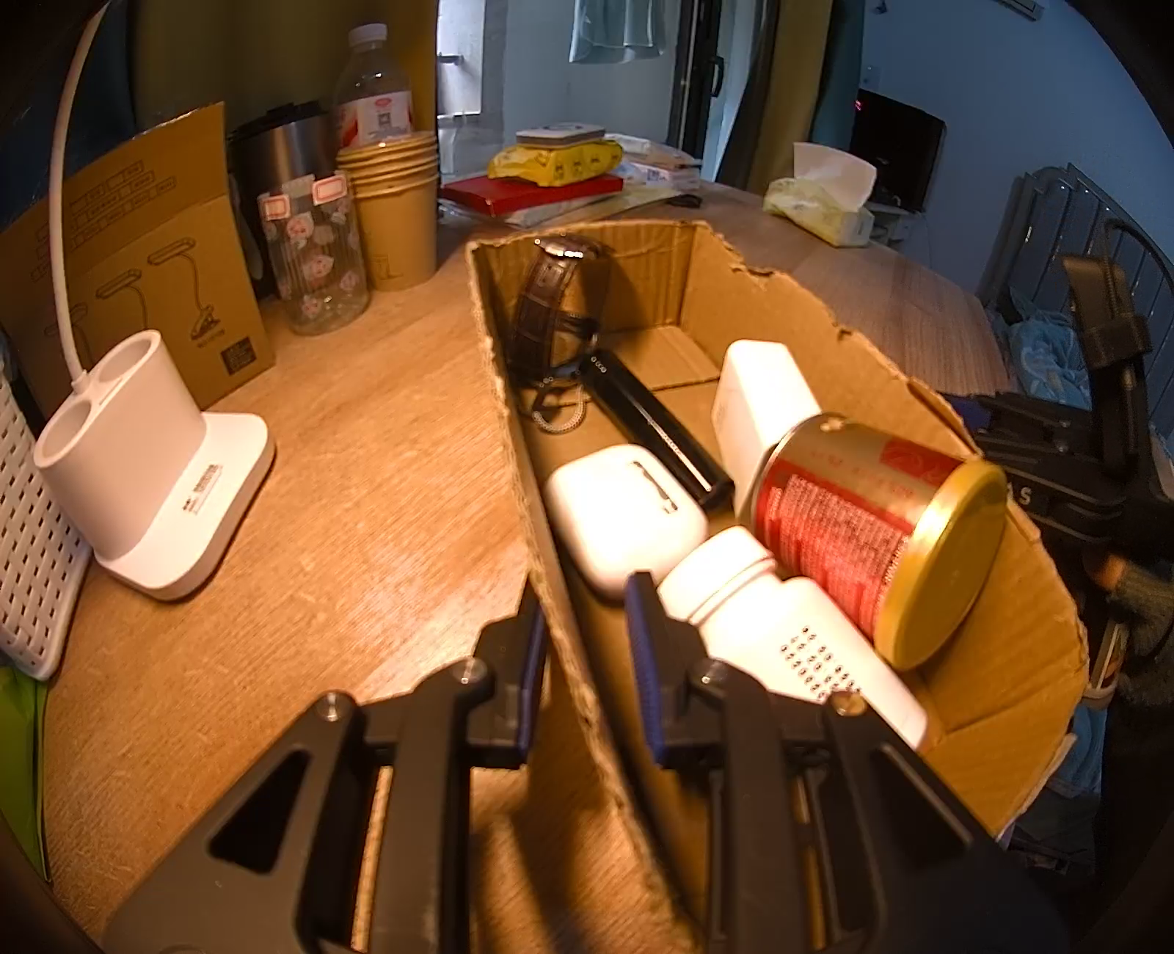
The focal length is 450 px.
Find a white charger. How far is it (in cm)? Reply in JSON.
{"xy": [621, 514], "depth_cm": 13.5}
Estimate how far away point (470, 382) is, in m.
0.220
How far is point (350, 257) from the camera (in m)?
0.236
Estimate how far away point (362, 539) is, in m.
0.154
